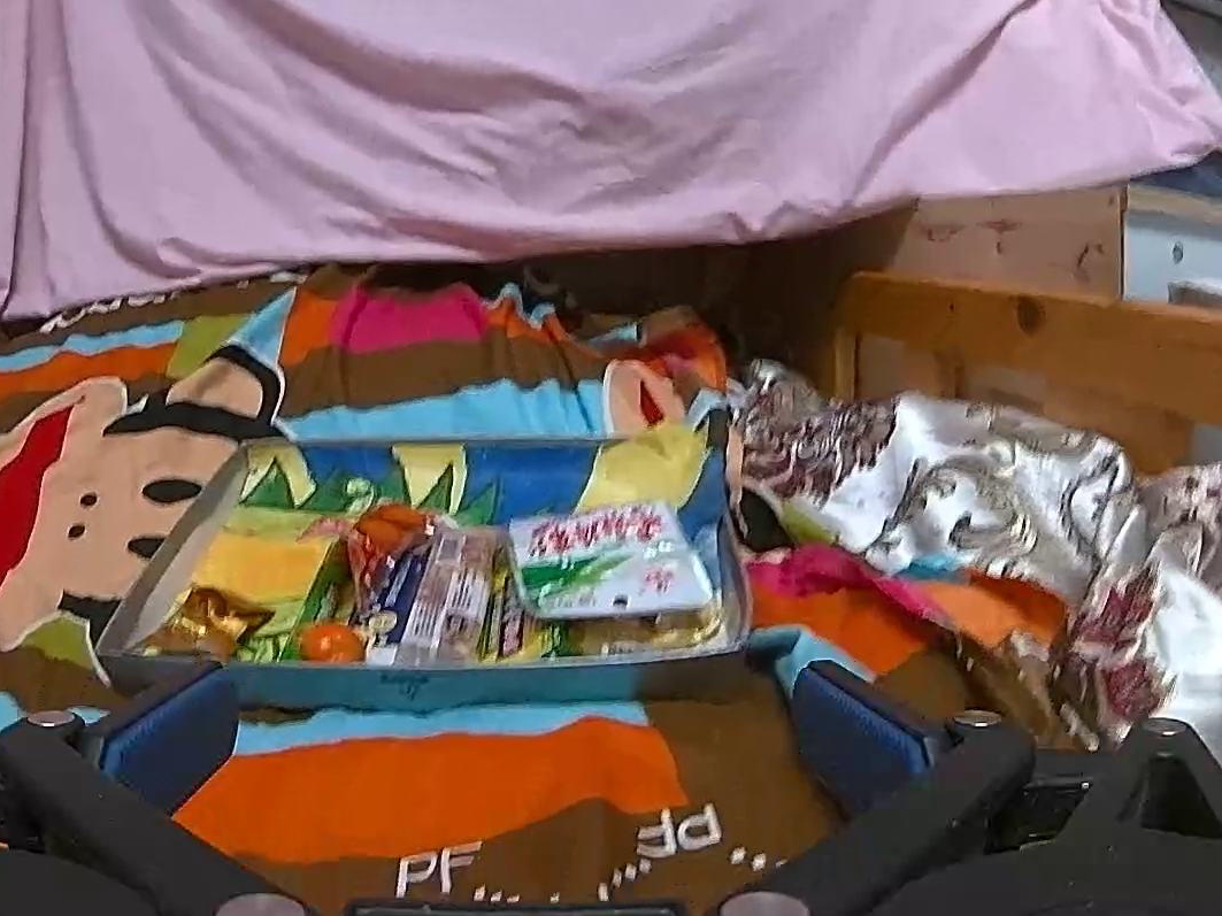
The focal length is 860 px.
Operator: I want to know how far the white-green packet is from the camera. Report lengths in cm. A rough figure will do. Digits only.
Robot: 45
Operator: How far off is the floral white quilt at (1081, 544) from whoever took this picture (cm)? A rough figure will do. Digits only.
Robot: 35
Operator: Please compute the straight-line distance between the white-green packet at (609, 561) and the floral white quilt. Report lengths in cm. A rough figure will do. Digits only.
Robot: 25
